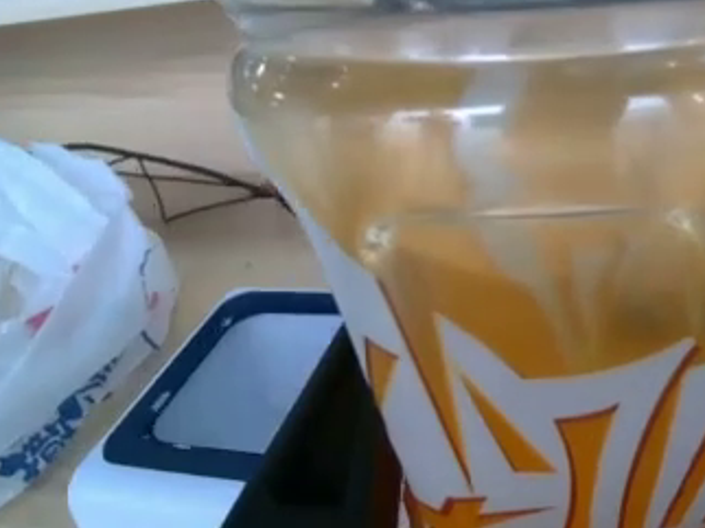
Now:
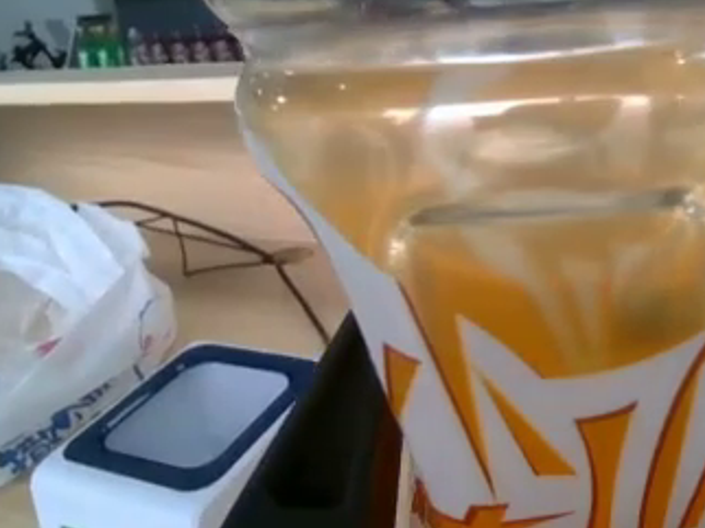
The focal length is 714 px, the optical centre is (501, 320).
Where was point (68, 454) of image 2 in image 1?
[108, 452]
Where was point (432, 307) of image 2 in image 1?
moved
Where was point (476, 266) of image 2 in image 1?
moved
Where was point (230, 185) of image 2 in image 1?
[200, 111]
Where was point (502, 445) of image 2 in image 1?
moved
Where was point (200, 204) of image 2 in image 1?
[166, 139]
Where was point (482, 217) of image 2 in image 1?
moved
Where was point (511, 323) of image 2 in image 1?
moved
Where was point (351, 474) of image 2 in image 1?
on the gripper
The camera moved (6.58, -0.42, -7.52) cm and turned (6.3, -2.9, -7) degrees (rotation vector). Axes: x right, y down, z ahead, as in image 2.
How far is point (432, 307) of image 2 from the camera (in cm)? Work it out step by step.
In image 1: it moved, so can't triangulate
Depth by eye ~ 7.4 cm
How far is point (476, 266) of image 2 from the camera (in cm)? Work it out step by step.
In image 1: it moved, so can't triangulate
Depth by eye ~ 7.1 cm
